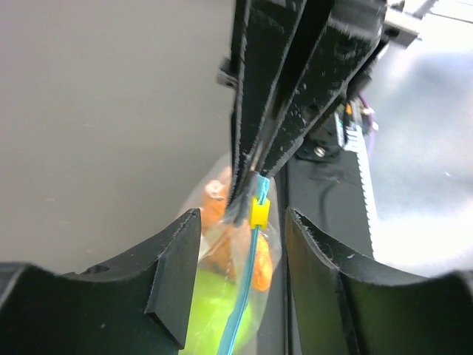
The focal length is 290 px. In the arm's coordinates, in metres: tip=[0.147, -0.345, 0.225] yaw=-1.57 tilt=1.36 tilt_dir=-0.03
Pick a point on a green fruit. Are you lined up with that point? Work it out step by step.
Green fruit: at (216, 293)
Spot straight below the gripper: (235, 229)
Offset right in the image ≈ -0.004 m
Offset up in the image ≈ -0.027 m
Image right, in the arm's axes = (cos(yaw), sin(yaw)) = (cos(-1.57), sin(-1.57)) = (0.001, -1.000)
Image up, in the arm's axes = (-sin(yaw), cos(yaw)) = (1.000, 0.001)
Move = offset right * image right + offset up * image up = -0.004 * (0.001, -1.000) + (-0.027) * (1.000, 0.001) = (-0.027, 0.004) m
Goal = tip + move = (0.147, -0.345) + (-0.027, 0.004) = (0.120, -0.341) m
Distance to move = sqrt((-0.027)^2 + 0.004^2) = 0.027 m
Lined up (within 0.02 m)? 0.027 >= 0.02, so no
